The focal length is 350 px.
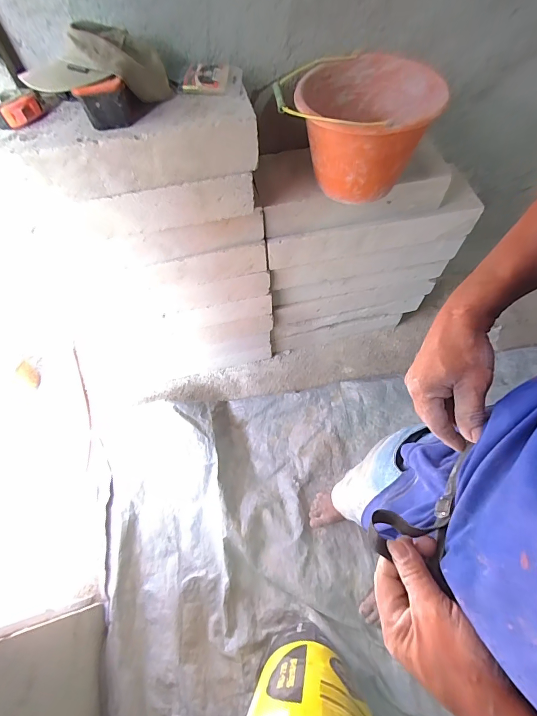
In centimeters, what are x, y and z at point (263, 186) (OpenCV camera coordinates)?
(-1.2, -43.1, 87.0)

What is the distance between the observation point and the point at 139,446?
1.220m

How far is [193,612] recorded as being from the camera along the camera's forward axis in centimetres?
102.2

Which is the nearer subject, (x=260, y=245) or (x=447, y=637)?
(x=447, y=637)

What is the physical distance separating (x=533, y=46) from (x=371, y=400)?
105.4 centimetres

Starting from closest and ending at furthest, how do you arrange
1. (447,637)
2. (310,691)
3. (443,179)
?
(447,637), (310,691), (443,179)

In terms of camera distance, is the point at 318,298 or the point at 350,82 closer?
the point at 350,82

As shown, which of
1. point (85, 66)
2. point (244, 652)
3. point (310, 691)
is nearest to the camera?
point (85, 66)

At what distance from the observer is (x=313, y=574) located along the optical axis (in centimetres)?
102.9

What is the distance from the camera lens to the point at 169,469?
3.882ft

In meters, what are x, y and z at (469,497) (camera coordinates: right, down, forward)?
(0.176, 0.122, 0.303)

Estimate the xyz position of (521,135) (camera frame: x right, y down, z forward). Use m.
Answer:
(0.761, -0.668, 1.039)

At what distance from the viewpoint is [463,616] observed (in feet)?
0.838

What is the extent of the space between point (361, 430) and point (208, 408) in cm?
56.0

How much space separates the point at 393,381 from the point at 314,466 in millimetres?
435

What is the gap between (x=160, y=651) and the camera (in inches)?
37.79

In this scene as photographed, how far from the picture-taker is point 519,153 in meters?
1.081

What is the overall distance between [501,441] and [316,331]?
1.056 meters

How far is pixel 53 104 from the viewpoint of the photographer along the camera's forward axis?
666mm

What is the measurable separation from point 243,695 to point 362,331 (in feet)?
3.985

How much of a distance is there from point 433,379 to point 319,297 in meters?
0.861

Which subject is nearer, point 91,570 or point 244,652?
point 244,652

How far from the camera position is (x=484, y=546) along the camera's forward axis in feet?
0.872
